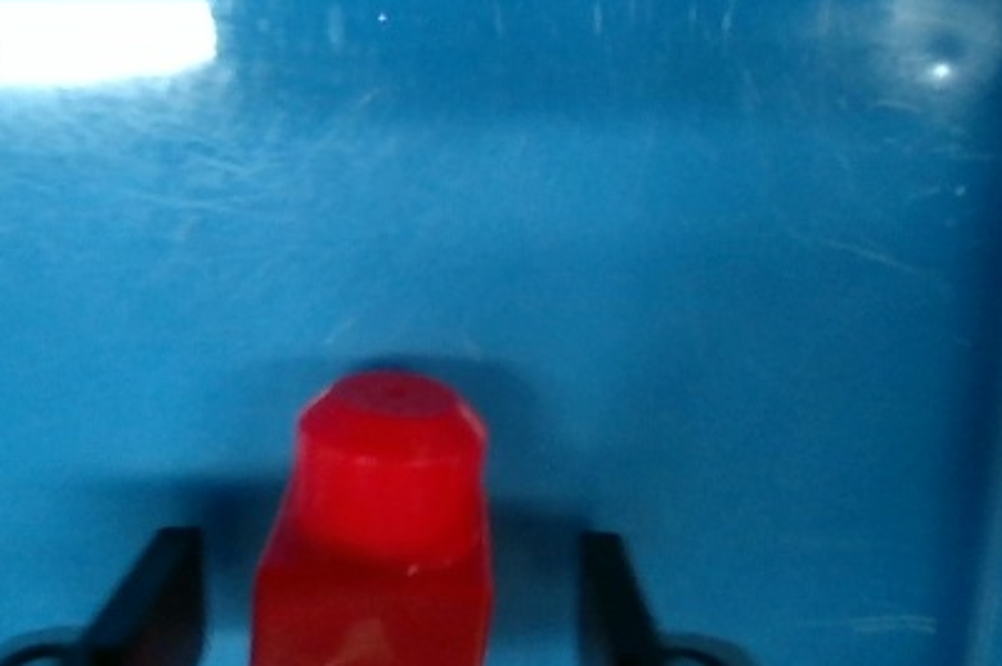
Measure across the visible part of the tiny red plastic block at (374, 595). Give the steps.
Physical size ~ 3.1 cm
Edge pixels: (256, 583), (490, 608)
Size in the image = sqrt((490 - 256)**2 + (608 - 583)**2) = 235 px
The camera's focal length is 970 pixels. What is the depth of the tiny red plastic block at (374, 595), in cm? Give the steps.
Distance = focal length * physical size / size in the image = 970 * 3.1 / 235 = 12.8 cm
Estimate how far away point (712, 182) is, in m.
0.14
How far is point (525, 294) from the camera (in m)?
0.14
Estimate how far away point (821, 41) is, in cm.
13.5
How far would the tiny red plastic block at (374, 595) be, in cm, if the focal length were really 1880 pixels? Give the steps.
Distance = focal length * physical size / size in the image = 1880 * 3.1 / 235 = 24.8 cm
